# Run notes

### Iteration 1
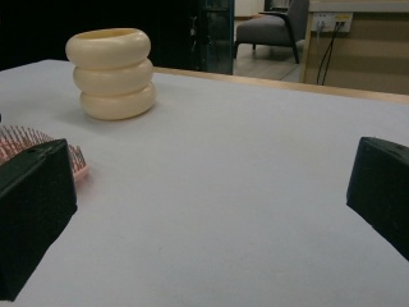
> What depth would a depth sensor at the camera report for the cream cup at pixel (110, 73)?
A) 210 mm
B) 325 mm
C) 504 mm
B
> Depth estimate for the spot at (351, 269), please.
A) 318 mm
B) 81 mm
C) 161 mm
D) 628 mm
C
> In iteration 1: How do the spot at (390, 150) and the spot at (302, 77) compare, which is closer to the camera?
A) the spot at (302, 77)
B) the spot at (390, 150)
B
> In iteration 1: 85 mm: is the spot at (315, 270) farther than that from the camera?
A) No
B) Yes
B

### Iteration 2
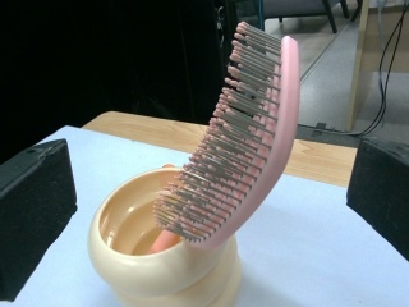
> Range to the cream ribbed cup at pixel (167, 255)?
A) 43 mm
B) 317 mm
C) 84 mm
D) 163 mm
D
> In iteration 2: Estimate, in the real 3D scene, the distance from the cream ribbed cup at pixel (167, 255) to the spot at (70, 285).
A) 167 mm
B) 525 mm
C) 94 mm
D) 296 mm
A
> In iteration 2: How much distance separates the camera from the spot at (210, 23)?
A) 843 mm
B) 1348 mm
B
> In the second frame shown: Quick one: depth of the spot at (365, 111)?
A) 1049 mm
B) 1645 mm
B
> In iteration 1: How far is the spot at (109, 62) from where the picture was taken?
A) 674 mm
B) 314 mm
B
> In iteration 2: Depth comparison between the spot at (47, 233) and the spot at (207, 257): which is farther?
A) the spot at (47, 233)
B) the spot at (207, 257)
B
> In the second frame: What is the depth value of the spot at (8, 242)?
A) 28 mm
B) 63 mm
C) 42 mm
B
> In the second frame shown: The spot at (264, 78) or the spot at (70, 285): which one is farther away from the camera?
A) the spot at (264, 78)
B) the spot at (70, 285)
B
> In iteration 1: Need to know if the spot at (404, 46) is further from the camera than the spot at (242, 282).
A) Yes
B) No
A
